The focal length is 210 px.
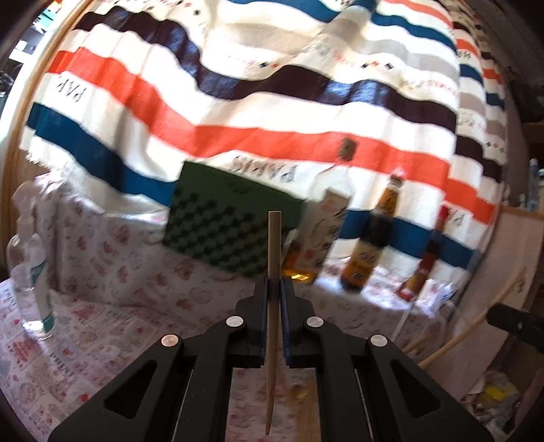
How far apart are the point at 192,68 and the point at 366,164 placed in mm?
373

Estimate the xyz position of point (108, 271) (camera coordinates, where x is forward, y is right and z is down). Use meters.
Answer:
(0.304, -0.308, 0.084)

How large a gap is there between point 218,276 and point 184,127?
0.268 meters

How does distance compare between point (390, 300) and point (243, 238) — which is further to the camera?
point (390, 300)

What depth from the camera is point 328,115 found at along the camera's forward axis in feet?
1.131

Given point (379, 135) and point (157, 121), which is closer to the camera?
point (157, 121)

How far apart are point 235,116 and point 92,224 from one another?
32.7cm

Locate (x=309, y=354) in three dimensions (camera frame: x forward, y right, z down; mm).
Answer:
(64, 14, 45)

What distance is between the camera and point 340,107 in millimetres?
334

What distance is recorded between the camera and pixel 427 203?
310mm

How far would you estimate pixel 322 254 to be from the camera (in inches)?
13.30

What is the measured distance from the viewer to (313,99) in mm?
326

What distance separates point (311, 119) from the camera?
0.351 metres

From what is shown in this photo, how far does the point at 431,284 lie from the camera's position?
1.424 feet

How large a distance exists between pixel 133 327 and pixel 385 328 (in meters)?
0.481

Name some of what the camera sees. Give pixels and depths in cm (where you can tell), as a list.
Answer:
- clear spray bottle [32, 272]
- wooden chopstick [274, 238]: 11.7 cm
- striped cloth [238, 102]: 30.7 cm

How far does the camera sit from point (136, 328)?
0.257m

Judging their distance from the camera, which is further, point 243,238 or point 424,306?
point 424,306
